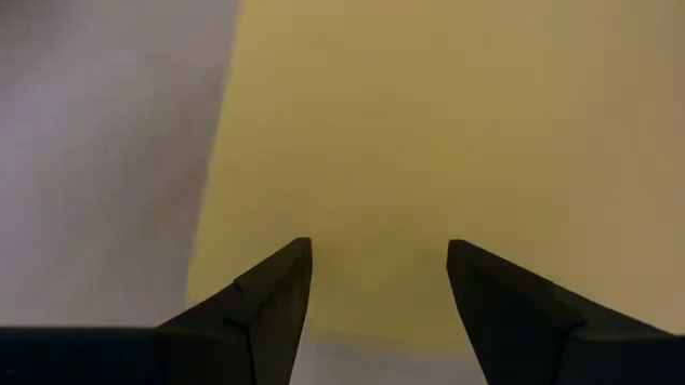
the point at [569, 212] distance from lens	12 centimeters.
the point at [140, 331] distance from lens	3 centimeters.
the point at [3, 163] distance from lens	11 centimeters.
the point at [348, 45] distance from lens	12 centimeters.
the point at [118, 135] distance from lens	12 centimeters.
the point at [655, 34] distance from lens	12 centimeters.
